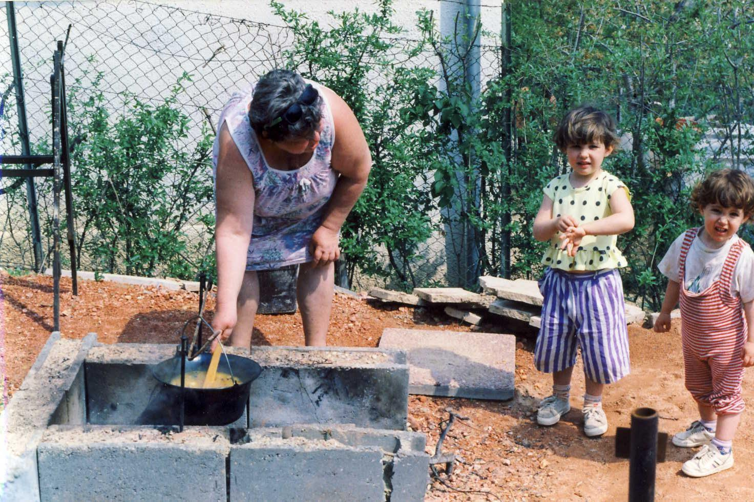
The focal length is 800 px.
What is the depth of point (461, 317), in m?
5.477
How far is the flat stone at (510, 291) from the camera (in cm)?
519.9
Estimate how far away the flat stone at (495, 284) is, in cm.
540.6
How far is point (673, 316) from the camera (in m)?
5.375
